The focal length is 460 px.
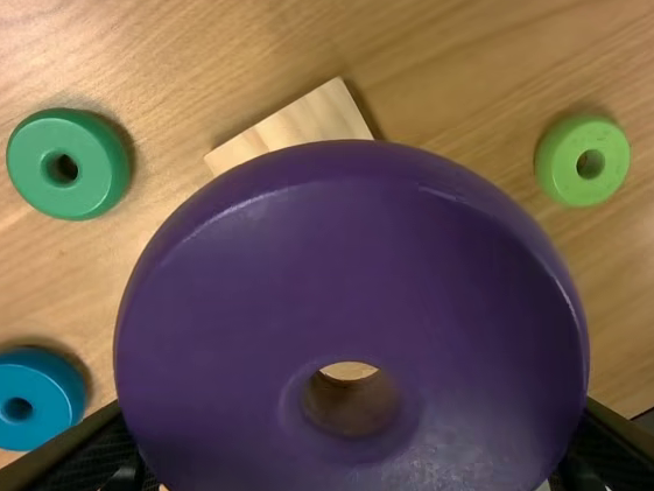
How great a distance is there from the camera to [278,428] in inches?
2.93

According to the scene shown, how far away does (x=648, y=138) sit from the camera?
0.273 m

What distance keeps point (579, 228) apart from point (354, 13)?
7.53 inches

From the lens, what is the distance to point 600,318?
308 millimetres

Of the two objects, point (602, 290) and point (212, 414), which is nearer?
point (212, 414)

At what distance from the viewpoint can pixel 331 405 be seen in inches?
3.33

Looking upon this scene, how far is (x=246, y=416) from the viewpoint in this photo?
0.074 m

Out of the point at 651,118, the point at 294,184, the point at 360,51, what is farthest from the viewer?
the point at 651,118

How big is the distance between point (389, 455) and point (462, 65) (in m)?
0.234

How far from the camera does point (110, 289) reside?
279mm

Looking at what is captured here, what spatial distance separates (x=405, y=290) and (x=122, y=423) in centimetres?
5.8

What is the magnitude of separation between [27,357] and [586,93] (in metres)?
0.367

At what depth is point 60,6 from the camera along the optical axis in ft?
0.769

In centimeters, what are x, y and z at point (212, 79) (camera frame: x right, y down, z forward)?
(-6.1, -8.9, 24.9)

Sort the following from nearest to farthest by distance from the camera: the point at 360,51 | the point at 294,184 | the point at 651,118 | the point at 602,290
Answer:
the point at 294,184 < the point at 360,51 < the point at 651,118 < the point at 602,290

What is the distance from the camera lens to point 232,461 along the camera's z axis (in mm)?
77

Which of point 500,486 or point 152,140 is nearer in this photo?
point 500,486

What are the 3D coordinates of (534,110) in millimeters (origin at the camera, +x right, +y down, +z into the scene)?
(122, -80, 264)

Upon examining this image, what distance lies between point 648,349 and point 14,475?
1.243 ft

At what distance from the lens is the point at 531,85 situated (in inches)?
10.23

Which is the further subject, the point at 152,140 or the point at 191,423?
the point at 152,140

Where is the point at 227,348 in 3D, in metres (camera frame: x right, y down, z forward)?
(-0.015, 0.016, 0.070)
